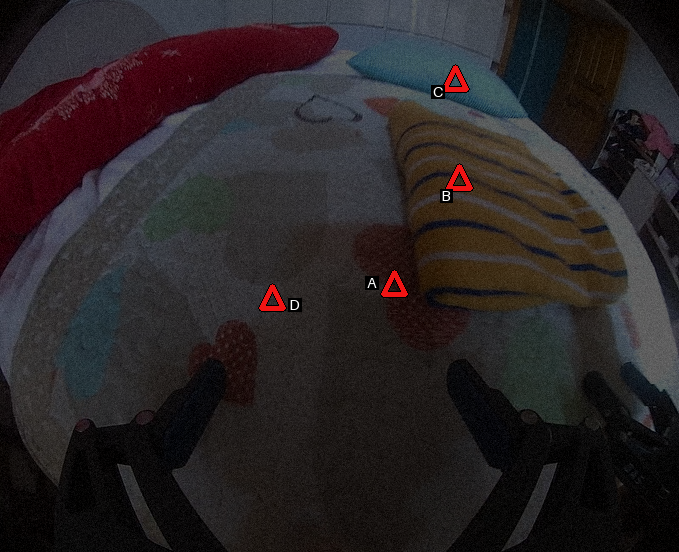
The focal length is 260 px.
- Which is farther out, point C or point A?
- point C
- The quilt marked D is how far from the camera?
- roughly 14.7 centimeters
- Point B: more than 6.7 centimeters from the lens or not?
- yes
